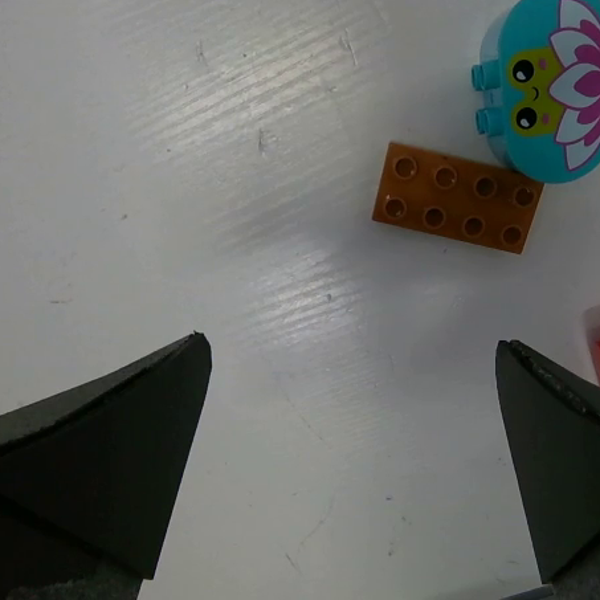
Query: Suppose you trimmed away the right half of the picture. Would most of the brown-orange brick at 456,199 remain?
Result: no
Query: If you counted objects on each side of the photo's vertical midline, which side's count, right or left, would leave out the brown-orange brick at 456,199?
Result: left
